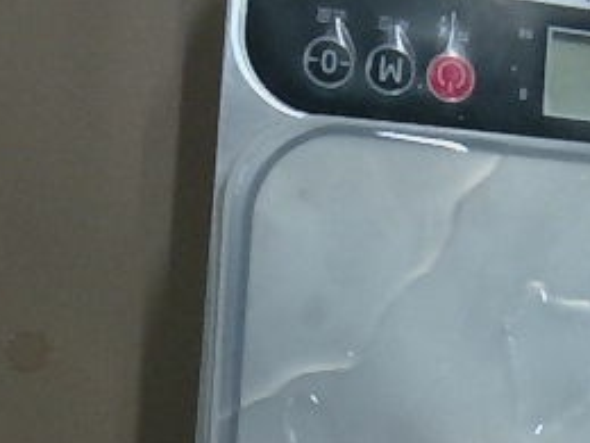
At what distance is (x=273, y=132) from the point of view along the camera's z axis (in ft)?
0.745

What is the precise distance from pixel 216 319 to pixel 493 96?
8.5cm

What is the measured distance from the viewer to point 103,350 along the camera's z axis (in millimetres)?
251

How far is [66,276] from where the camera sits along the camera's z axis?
0.251 meters

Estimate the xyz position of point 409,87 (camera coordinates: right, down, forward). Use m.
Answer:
(0.026, -0.031, 0.246)

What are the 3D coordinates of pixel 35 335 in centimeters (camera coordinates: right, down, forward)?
(-6.1, 2.7, 24.8)

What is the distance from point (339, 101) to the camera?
9.57 inches

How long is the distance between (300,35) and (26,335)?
0.094 metres

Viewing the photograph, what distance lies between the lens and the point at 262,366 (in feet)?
0.721

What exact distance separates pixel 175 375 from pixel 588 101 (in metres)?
0.119

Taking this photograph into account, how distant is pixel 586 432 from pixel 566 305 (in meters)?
0.029

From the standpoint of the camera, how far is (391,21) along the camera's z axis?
0.810 feet

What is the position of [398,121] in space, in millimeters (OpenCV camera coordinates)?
(24, -23, 245)

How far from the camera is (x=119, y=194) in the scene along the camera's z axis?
10.01 inches

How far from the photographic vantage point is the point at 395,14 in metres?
0.247

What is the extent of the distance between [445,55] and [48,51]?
9.3 cm

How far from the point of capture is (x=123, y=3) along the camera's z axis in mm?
258

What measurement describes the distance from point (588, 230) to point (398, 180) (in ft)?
0.148
